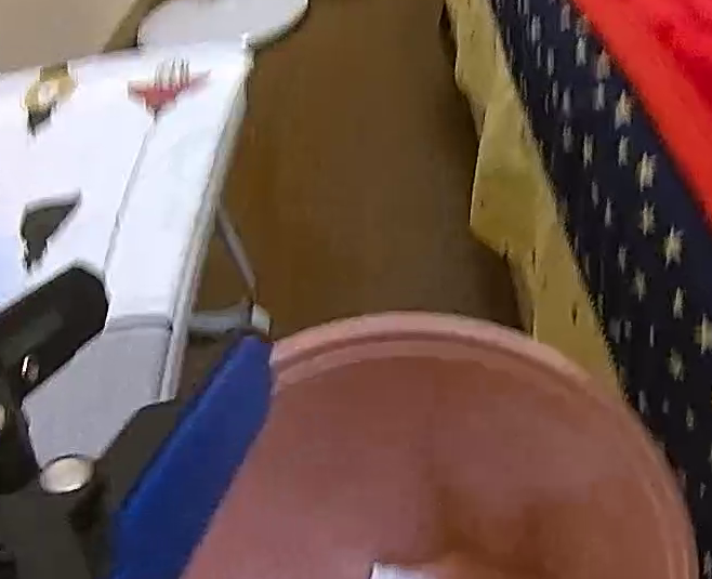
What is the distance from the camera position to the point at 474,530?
484 mm

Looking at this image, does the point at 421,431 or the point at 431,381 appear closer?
the point at 431,381

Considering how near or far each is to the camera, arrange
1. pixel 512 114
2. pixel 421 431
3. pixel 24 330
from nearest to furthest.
pixel 24 330
pixel 421 431
pixel 512 114

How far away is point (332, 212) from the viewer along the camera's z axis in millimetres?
954

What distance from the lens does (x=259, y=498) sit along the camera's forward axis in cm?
36.7

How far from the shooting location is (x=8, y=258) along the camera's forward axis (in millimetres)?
426

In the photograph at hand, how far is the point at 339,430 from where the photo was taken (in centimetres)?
37.8

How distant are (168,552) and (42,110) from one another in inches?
22.07

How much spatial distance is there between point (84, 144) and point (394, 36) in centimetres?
91.9

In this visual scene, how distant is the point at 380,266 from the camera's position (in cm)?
87.4

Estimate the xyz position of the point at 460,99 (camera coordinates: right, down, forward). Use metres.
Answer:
(0.176, -0.327, 1.101)

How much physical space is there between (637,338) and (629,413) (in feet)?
0.132

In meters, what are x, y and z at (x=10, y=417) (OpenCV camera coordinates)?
(-0.059, 0.024, 0.100)

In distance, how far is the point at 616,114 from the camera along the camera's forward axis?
0.887 ft

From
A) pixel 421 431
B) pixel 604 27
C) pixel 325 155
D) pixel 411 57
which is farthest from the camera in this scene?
pixel 411 57

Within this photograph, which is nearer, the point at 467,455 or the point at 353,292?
the point at 467,455

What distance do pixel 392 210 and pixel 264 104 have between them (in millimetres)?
374

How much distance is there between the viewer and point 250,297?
786 mm

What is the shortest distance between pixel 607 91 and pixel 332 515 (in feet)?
1.036

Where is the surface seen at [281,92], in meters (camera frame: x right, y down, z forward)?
(-0.144, -0.349, 1.174)

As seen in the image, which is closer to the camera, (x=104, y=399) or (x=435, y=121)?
(x=104, y=399)

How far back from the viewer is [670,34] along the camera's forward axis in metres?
0.270

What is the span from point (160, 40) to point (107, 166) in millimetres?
942
